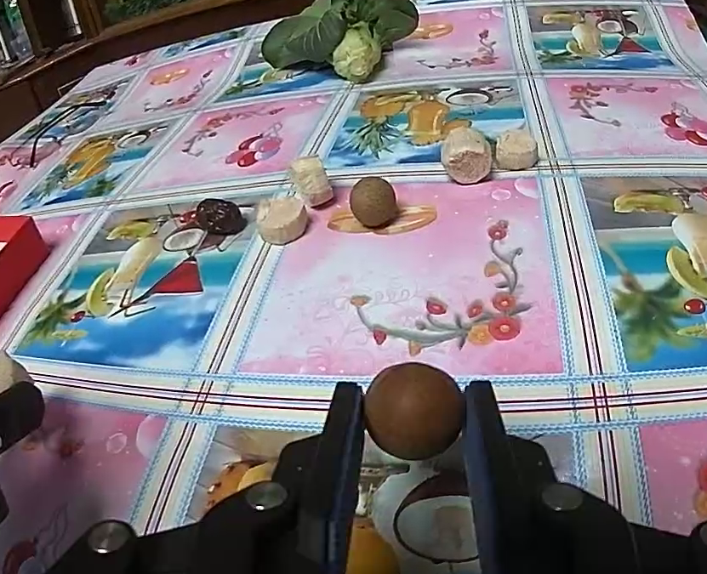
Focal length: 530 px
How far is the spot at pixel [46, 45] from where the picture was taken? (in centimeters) 134.9 cm
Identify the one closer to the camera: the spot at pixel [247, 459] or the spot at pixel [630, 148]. the spot at pixel [247, 459]
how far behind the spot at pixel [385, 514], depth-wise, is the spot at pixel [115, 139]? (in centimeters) 29.5 cm
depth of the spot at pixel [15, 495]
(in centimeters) 17.0 cm
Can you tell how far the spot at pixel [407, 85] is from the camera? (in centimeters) 38.6 cm
